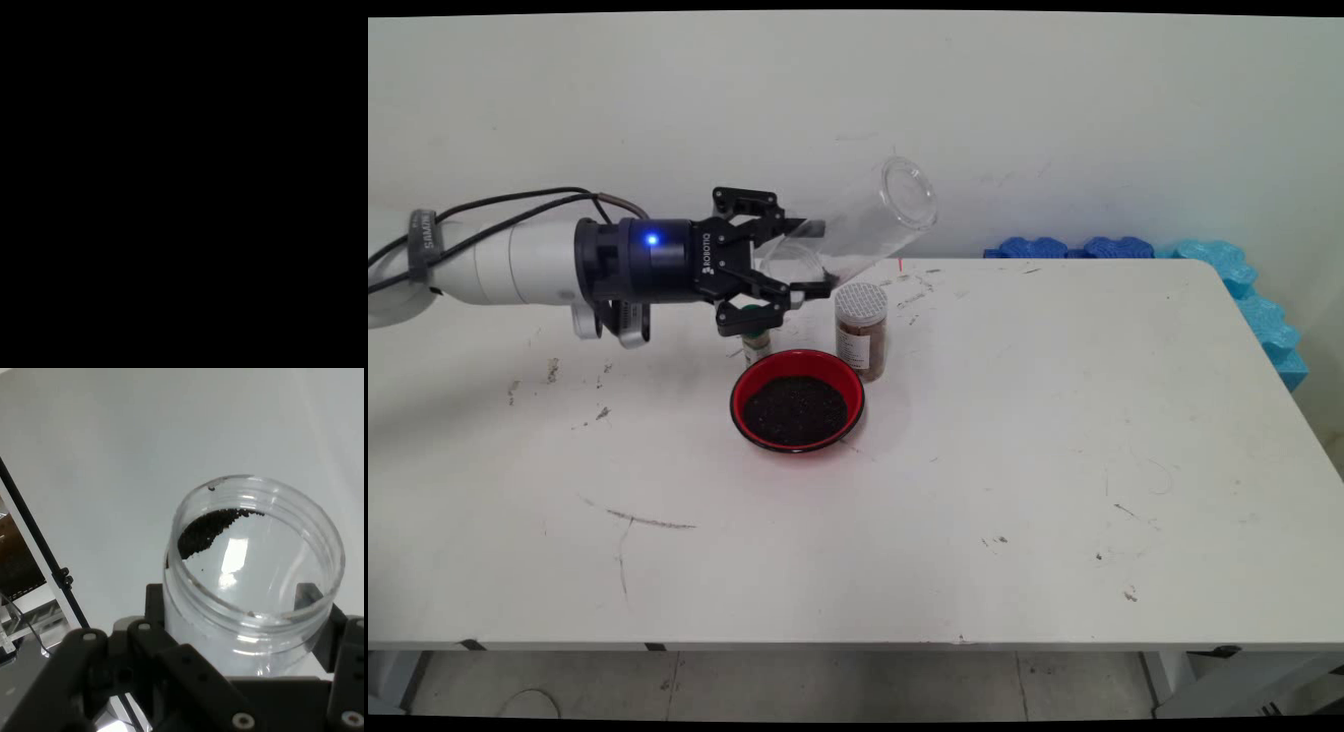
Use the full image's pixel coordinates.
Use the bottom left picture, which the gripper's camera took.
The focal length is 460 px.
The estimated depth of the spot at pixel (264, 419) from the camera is 101.1 centimetres.
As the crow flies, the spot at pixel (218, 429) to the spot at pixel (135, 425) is 18.5 centimetres.
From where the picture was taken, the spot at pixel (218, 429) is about 102.1 centimetres away.
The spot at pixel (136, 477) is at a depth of 105.1 centimetres.
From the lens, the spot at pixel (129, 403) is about 100.7 centimetres away.
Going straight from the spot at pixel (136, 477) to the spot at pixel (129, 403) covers 16.1 centimetres.
